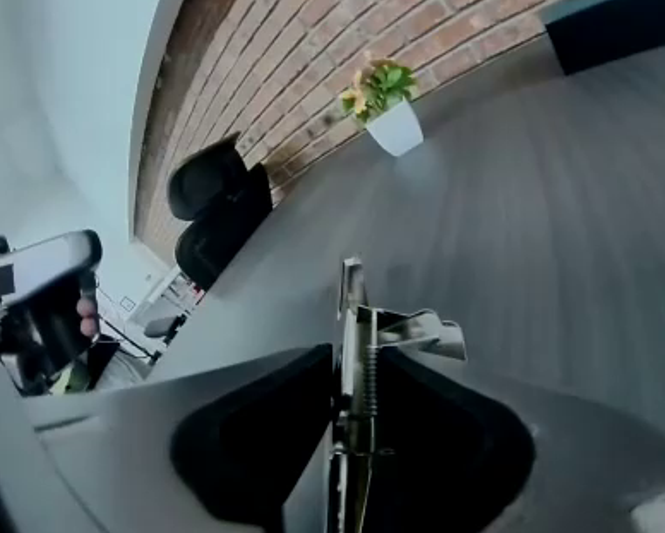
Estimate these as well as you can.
Query: whats closer to the camera the point at (472, 100) or the point at (223, 144)
Reply in plain English.
Result: Between the point at (472, 100) and the point at (223, 144), the one that comes first in depth is the point at (472, 100).
Query: whats closer to the camera the point at (136, 129) or the point at (372, 223)
Reply in plain English.
Result: Between the point at (136, 129) and the point at (372, 223), the one that comes first in depth is the point at (372, 223).
Query: whats closer to the camera the point at (479, 220) or the point at (156, 220)
Reply in plain English.
Result: Between the point at (479, 220) and the point at (156, 220), the one that comes first in depth is the point at (479, 220).
Query: From the camera's point of view, is the point at (587, 185) more than 8 centimetres away?
Result: Yep
Query: So how far is the point at (223, 144) from the point at (136, 129)? Reply in plain English.
Result: A straight line from the point at (223, 144) to the point at (136, 129) would be 80.2 centimetres long.
